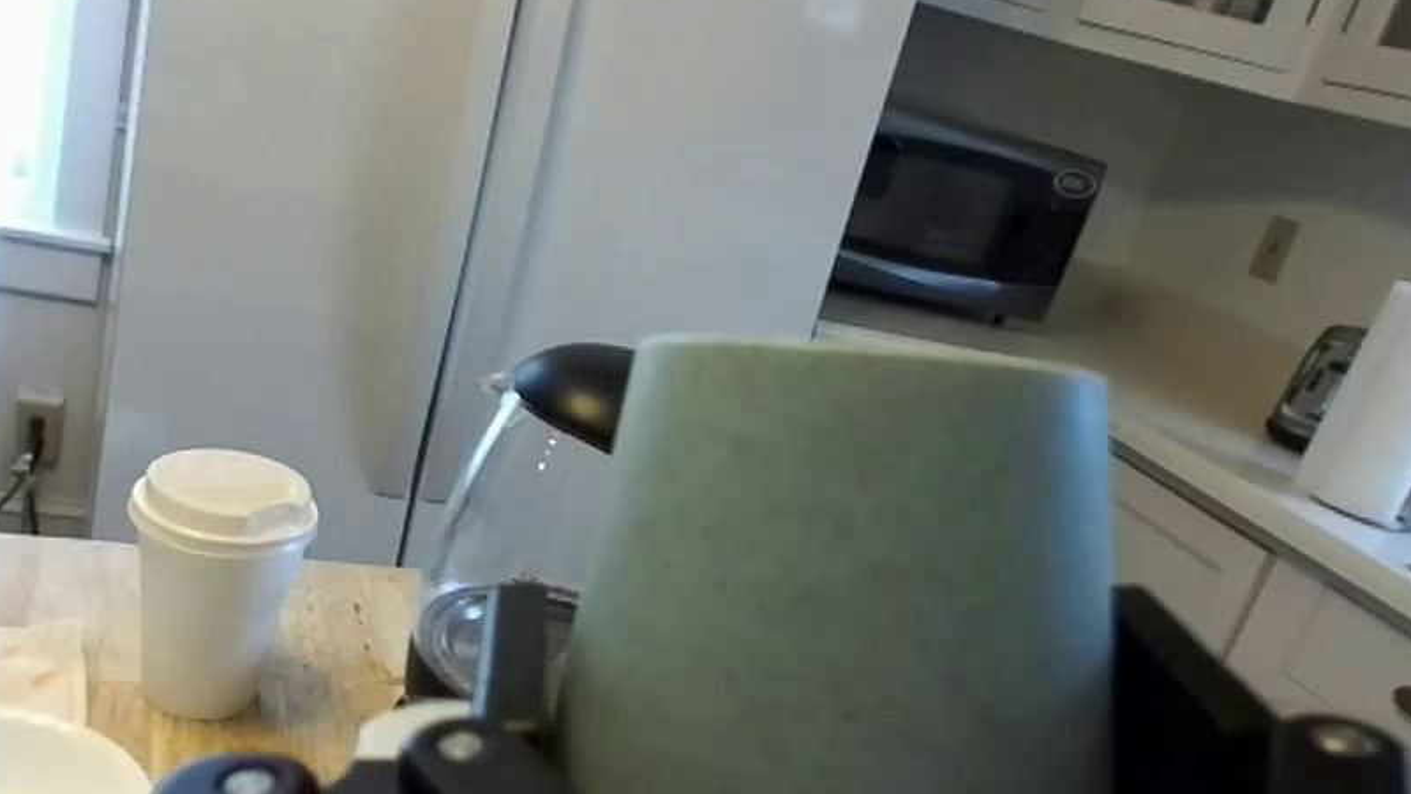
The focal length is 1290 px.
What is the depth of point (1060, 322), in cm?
261.7
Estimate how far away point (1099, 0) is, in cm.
218.9
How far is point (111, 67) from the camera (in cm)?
213.1
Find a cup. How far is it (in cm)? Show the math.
Pixel: (223, 507)
Opposite edges: (223, 450), (223, 717)
Span in pixels = 717 - 450 = 267 px
Physical span: about 13.6 cm
Depth = focal length * physical span / span in pixels = 1290 * 13.6 / 267 = 65.7 cm
